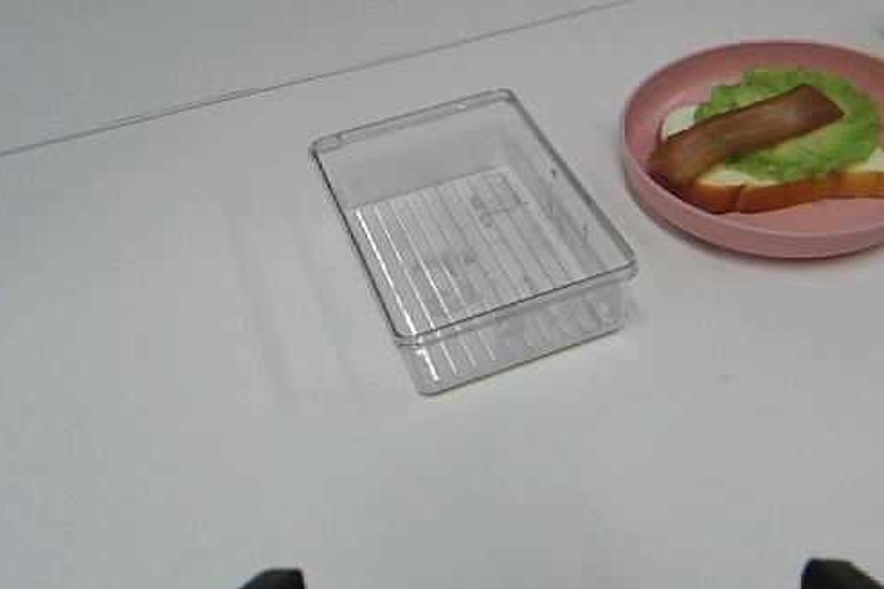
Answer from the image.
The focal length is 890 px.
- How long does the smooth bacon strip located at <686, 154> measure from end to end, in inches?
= 4.9
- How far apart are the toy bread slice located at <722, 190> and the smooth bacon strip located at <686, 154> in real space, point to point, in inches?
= 1.3
